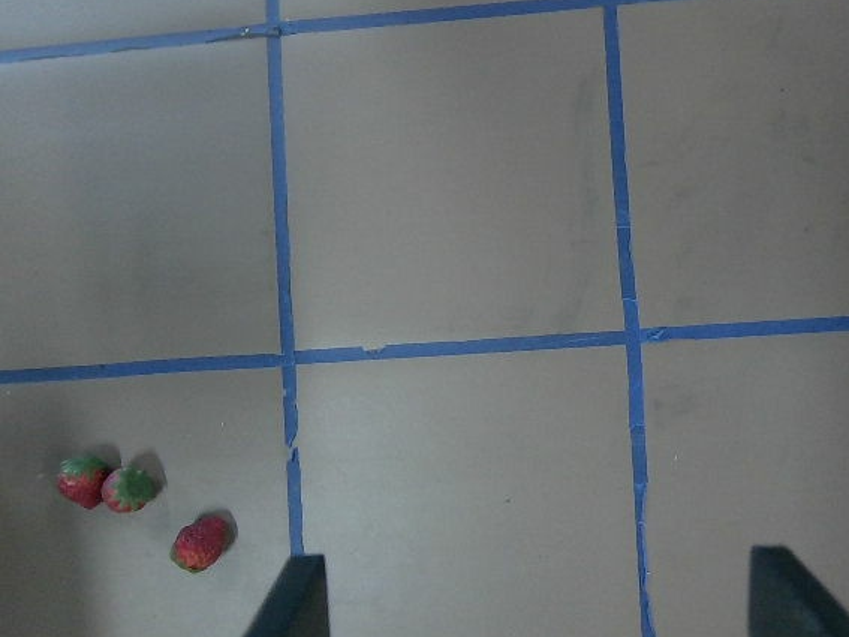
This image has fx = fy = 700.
Query: open gripper how much for the small red strawberry at column 81, row 475 in cm? Reply in plain English.
Result: Measured across, the small red strawberry at column 81, row 475 comes to 2.7cm.
